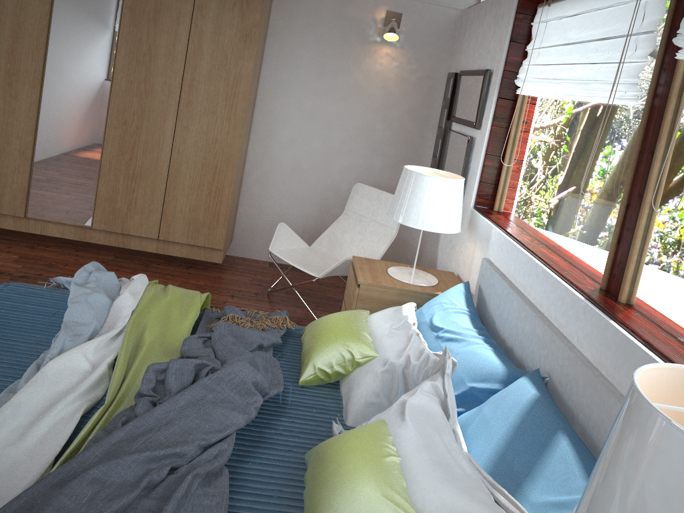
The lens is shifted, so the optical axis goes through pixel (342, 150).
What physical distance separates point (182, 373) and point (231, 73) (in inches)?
90.9

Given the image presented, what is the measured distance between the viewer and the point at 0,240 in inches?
157

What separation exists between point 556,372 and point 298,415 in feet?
2.99

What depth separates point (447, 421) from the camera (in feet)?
5.74

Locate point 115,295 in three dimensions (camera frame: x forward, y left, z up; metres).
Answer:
(2.65, 1.03, -0.66)

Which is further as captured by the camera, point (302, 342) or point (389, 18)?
point (389, 18)

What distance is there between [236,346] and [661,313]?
1.47 metres

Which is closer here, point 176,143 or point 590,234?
point 590,234

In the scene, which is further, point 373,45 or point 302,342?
point 373,45

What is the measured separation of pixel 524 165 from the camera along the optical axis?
307 cm

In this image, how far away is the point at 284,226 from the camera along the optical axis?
3.95 meters

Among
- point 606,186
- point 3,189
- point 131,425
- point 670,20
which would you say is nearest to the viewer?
point 131,425

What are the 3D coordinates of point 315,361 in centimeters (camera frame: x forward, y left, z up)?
(227, 10, -82)

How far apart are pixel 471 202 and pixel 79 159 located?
8.29 ft

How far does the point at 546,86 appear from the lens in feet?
9.35

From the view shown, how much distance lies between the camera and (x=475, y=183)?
3.39 meters

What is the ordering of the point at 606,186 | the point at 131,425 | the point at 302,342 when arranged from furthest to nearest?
the point at 302,342, the point at 606,186, the point at 131,425

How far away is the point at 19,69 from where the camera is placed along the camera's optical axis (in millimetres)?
3727

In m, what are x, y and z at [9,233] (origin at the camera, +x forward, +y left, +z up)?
(4.15, 2.36, -0.59)

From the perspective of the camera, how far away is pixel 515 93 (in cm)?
332

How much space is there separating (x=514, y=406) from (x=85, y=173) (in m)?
3.07

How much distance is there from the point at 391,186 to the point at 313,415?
2.62 m

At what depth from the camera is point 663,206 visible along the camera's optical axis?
188 cm
